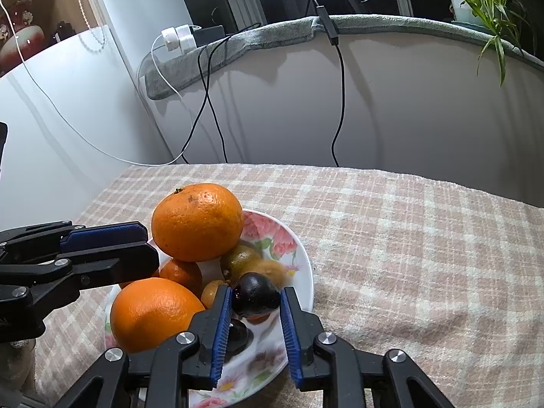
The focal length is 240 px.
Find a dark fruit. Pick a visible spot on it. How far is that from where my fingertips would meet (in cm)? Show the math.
Where the fingertips would meet: at (255, 299), depth ≈ 12.9 cm
Dark fruit: at (255, 298), depth ≈ 11.3 cm
Forward = object depth − fingertip depth = 11.3 − 12.9 = -1.6 cm
Right of the fingertips ≈ 0.0 cm
Down from the fingertips ≈ -0.5 cm
Distance = √(forward² + right² + down²) = √((-1.6)² + 0.0² + (-0.5)²) = 1.7 cm
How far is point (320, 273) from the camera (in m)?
0.185
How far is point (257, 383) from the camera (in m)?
0.111
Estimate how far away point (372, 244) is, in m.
0.189
